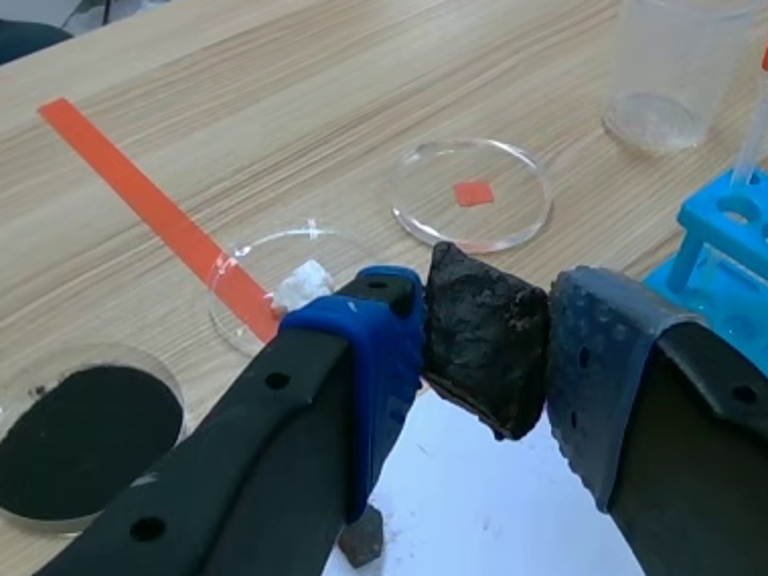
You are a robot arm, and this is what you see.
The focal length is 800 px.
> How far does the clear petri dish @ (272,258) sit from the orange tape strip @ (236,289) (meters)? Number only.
0.027
